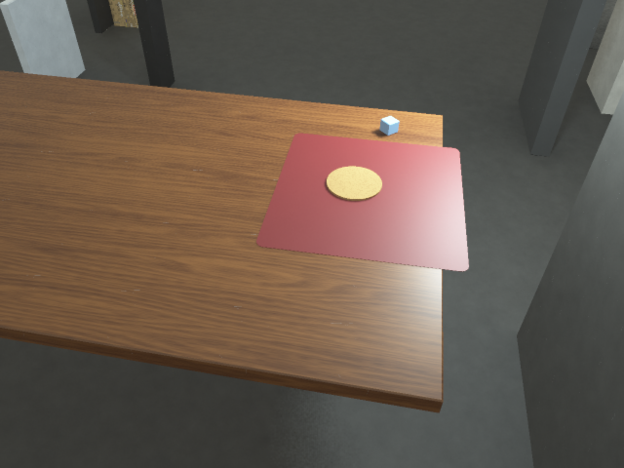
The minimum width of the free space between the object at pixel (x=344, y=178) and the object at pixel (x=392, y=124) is 5.4 in.
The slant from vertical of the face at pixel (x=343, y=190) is 89°.
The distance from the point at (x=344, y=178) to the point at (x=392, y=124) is 7.8 in.
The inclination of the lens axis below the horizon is 42°.
